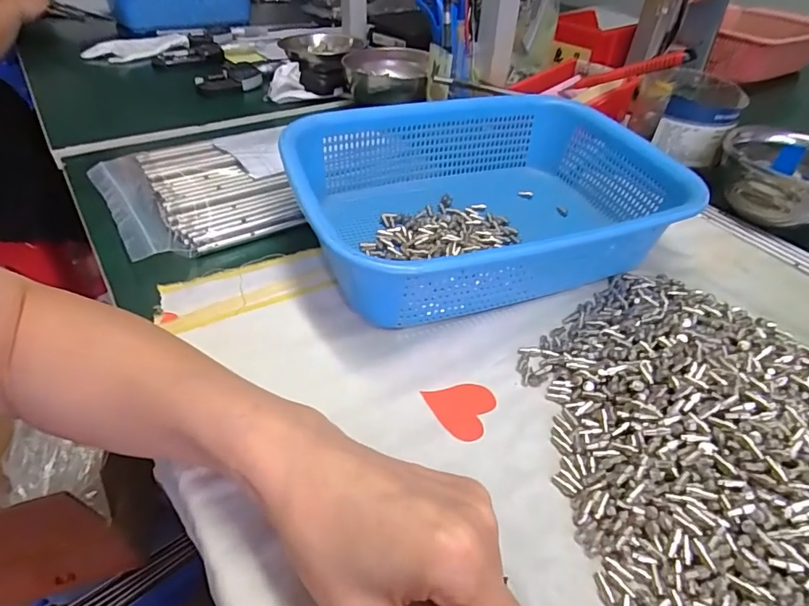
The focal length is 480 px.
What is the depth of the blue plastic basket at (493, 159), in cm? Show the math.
Edges: (323, 256), (704, 181)
True size: about 30.2 cm
Size in pixels = sqrt((704 - 323)^2 + (256 - 181)^2) = 388 px
Distance = focal length * true size / size in pixels = 480 * 30.2 / 388 = 37.4 cm
